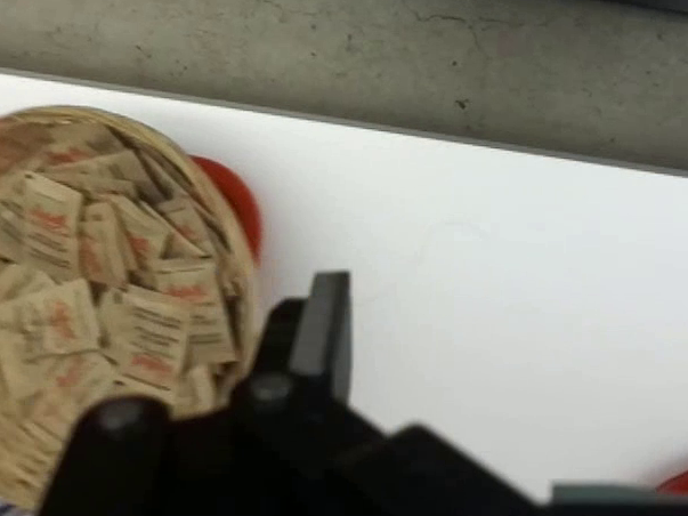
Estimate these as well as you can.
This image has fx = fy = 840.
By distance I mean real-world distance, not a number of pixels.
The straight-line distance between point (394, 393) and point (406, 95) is 39.6 inches.
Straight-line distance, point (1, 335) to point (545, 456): 13.3 inches.
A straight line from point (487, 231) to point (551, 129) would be 38.2 inches long.
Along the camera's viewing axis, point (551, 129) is 55.6 inches out.
